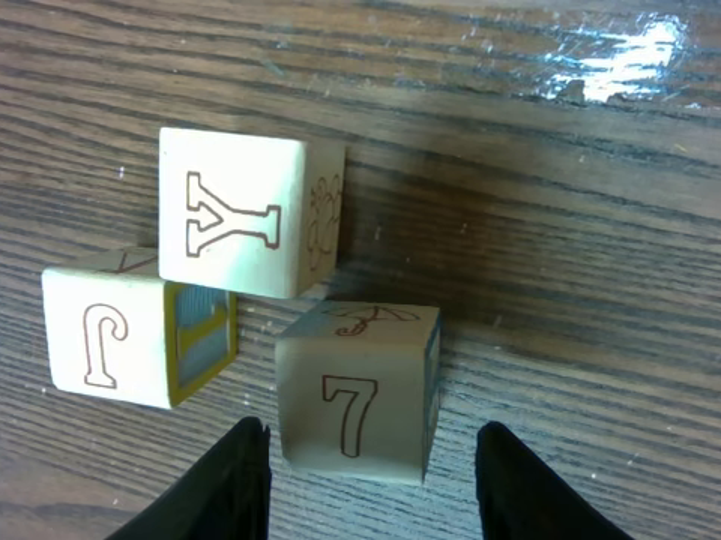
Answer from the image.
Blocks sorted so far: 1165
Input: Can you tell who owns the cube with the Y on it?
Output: No, I can't tell from the photo who owns that cube.
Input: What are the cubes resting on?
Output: A wooden surface
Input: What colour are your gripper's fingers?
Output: My gripper's fingers are black.
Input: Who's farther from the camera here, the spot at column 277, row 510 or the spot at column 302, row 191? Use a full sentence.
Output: Of the spot at column 277, row 510 and the spot at column 302, row 191, the camera is farther from the spot at column 277, row 510.
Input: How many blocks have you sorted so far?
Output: I have sorted 1165 blocks so far.
